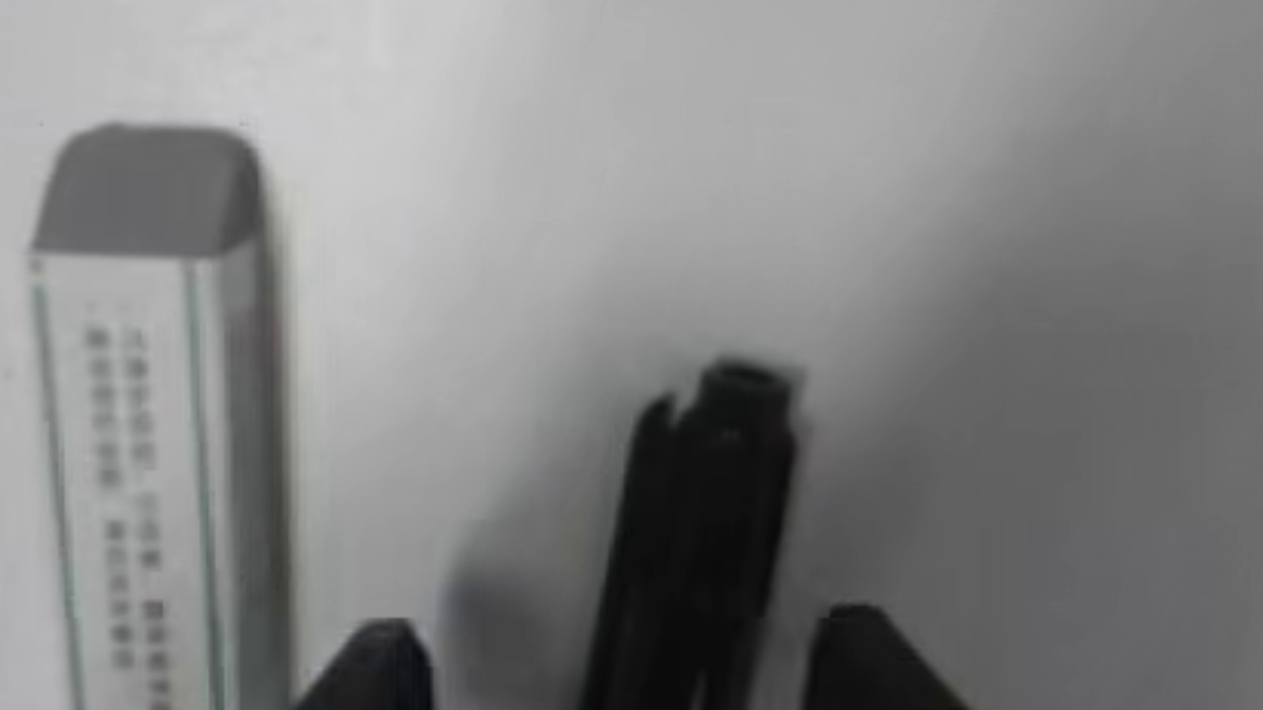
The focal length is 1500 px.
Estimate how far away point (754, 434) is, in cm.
12.3
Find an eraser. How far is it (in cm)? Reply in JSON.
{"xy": [161, 484], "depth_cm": 12.3}
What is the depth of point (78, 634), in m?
0.127
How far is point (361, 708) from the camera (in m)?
0.100
